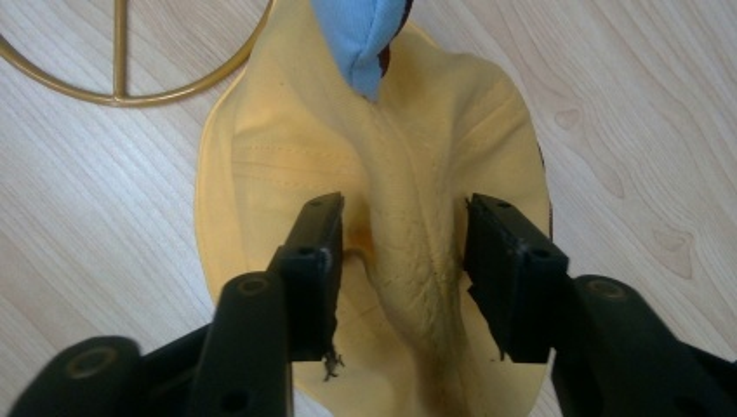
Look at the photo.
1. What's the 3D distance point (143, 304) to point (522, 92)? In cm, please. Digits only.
23.8
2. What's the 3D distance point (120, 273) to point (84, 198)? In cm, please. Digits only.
4.3
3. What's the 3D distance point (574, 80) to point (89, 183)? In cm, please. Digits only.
27.1
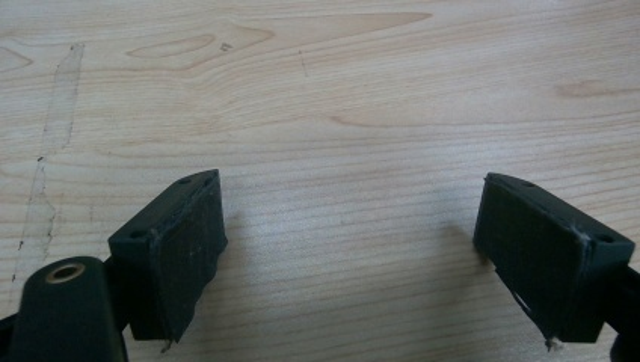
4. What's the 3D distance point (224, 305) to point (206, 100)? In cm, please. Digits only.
8.5
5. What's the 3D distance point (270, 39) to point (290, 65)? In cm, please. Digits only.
1.6
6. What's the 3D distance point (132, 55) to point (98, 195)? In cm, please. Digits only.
6.9
